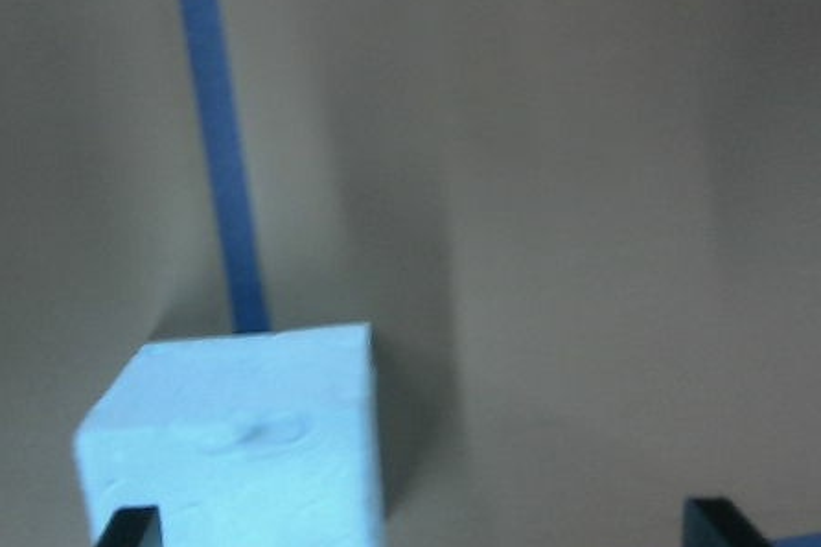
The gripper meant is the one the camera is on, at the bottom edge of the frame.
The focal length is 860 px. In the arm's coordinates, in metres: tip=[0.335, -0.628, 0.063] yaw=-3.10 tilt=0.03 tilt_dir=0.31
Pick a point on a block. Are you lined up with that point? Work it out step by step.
Block: pixel (240, 481)
Where the gripper would land: (407, 402)
Offset right in the image ~ -0.036 m
Offset up in the image ~ 0.002 m
Image right, in the arm's axes = (cos(yaw), sin(yaw)) = (cos(-3.10), sin(-3.10)) = (-0.999, -0.042)
Image up, in the arm's axes = (-sin(yaw), cos(yaw)) = (0.042, -0.999)
Move = offset right * image right + offset up * image up = -0.036 * (-0.999, -0.042) + 0.002 * (0.042, -0.999) = (0.036, 0.000) m
New position = tip + move = (0.335, -0.628) + (0.036, 0.000) = (0.371, -0.628) m
Length of the move = sqrt(0.036**2 + 0.000**2) = 0.036 m
Lined up (within 0.02 m)? 0.036 >= 0.02, so no
